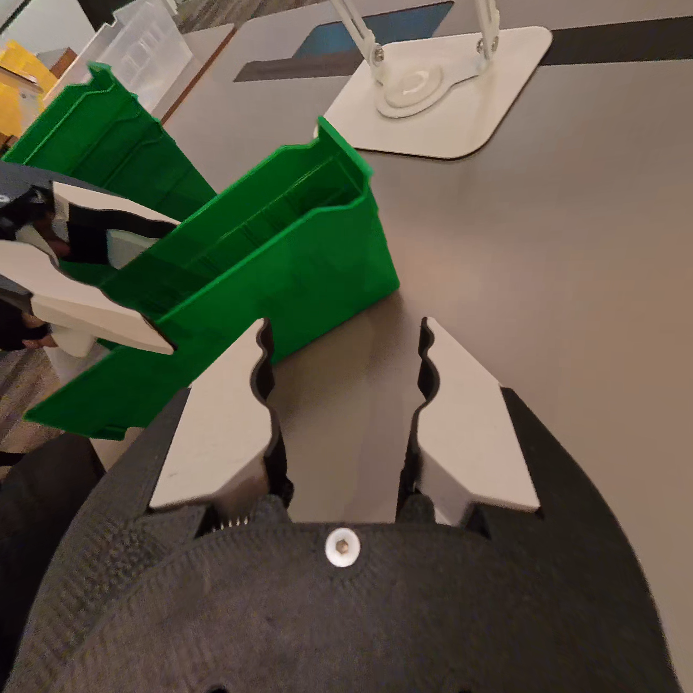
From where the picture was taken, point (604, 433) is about 0.17 m away.
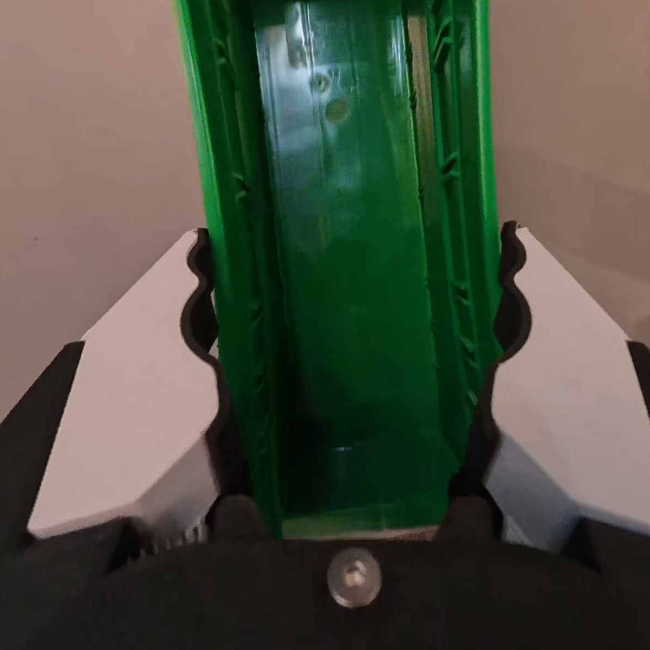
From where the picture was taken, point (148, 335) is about 0.09 m away.
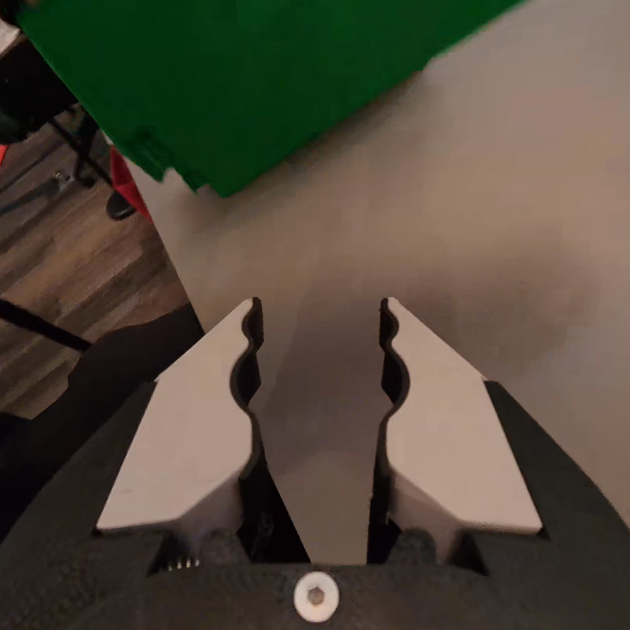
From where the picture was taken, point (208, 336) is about 0.11 m away.
